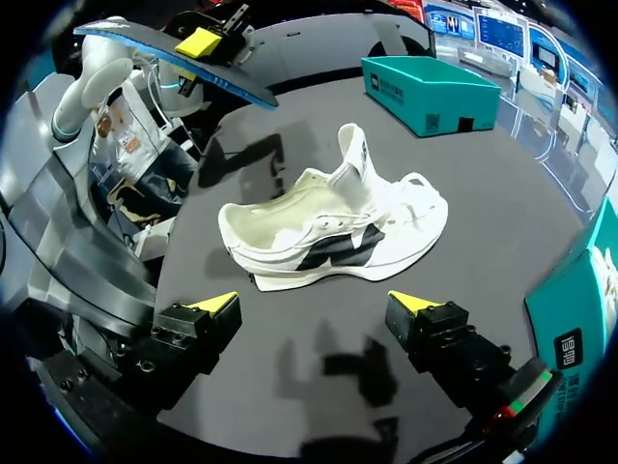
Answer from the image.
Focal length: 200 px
the surface at (x=440, y=249) camera range = 24.6 centimeters.
farther of the surface at (x=356, y=114) and the surface at (x=266, y=310) = The surface at (x=356, y=114).
more remote of the surface at (x=229, y=388) and the surface at (x=164, y=296) = The surface at (x=164, y=296).
